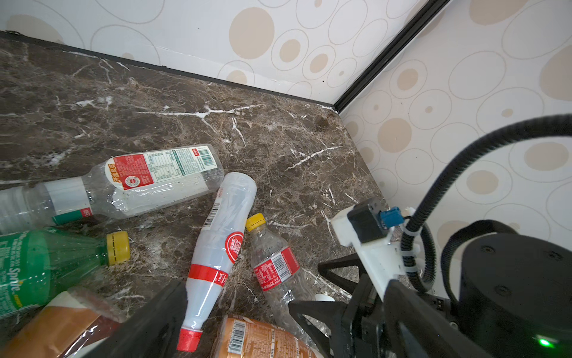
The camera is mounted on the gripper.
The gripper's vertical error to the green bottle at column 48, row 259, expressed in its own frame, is 0.043 meters down.
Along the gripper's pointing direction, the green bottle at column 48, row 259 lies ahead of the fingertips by 0.058 meters.
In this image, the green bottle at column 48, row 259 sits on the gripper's left.
